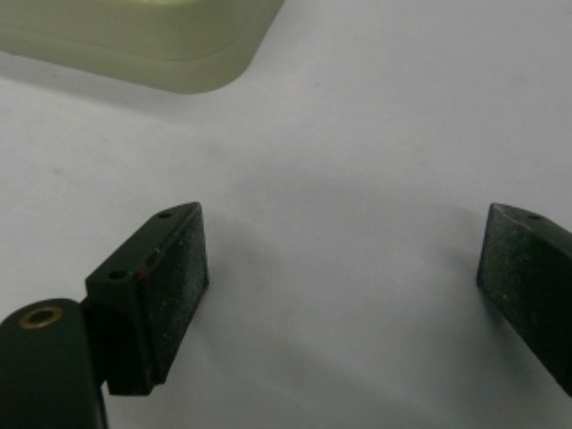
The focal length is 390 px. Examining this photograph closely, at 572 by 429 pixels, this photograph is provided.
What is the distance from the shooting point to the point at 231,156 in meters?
0.124

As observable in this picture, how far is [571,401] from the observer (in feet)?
0.277

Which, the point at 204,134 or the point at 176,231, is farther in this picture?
the point at 204,134

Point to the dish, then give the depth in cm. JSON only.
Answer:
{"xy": [154, 45], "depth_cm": 12.3}

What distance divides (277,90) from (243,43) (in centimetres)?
1.9

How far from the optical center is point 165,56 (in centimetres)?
12.5

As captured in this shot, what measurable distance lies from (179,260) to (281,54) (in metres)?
0.097

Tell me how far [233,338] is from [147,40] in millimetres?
93

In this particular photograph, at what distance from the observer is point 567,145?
119 millimetres

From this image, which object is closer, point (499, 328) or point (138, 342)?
point (138, 342)

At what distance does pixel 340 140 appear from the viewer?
0.124 meters

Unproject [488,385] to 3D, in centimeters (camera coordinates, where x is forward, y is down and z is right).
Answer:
(8.9, 4.1, 4.8)

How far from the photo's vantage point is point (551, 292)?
0.217 ft

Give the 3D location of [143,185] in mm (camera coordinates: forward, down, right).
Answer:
(121, -9, -43)

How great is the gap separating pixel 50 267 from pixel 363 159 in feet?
0.310

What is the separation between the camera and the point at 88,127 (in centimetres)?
13.2

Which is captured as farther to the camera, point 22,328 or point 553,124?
point 553,124

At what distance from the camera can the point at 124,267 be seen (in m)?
0.065
